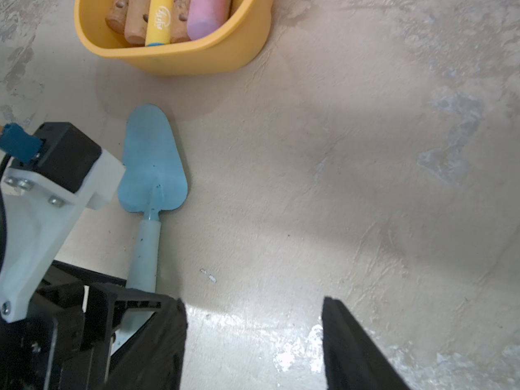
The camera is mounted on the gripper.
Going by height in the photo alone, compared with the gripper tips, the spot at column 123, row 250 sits higher.
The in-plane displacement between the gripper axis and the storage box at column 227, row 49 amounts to 1.9 cm left and 6.3 cm up.
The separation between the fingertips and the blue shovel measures 18.5 cm.
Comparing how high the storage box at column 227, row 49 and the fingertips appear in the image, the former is higher.
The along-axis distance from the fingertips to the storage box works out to 15.7 cm.
